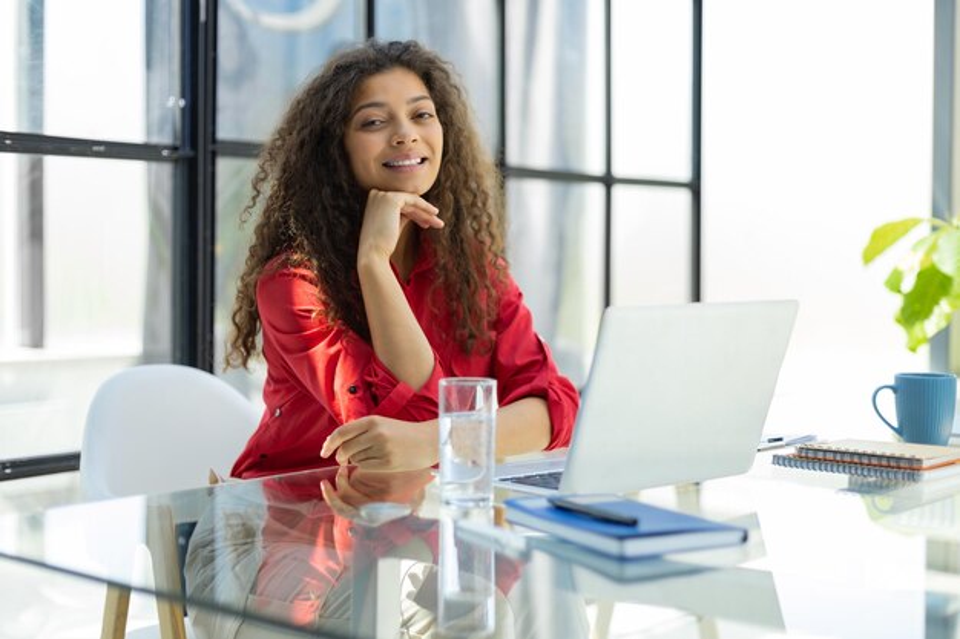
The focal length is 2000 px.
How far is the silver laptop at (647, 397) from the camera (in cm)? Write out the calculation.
Edges: (497, 483), (796, 302)
Physical span across the line of sight ≈ 40.7 cm
Span in the image = √((796 - 497)² + (483 - 302)²) = 350 px
Depth = focal length × physical span / span in the image = 2000 × 40.7 / 350 = 232.6 cm
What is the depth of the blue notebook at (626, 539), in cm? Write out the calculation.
Edges: (508, 499), (740, 545)
Physical span across the line of sight ≈ 24.6 cm
Span in the image = √((740 - 508)² + (545 - 499)²) = 237 px
Depth = focal length × physical span / span in the image = 2000 × 24.6 / 237 = 207.6 cm
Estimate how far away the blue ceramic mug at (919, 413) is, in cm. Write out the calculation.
Edges: (871, 404), (956, 404)
Physical span across the line of sight ≈ 11.8 cm
Span in the image = 956 - 871 = 85 px
Depth = focal length × physical span / span in the image = 2000 × 11.8 / 85 = 277.6 cm
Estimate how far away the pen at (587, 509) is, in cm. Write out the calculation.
Edges: (548, 498), (637, 524)
Physical span across the line of sight ≈ 9.8 cm
Span in the image = √((637 - 548)² + (524 - 498)²) = 93 px
Depth = focal length × physical span / span in the image = 2000 × 9.8 / 93 = 210.8 cm
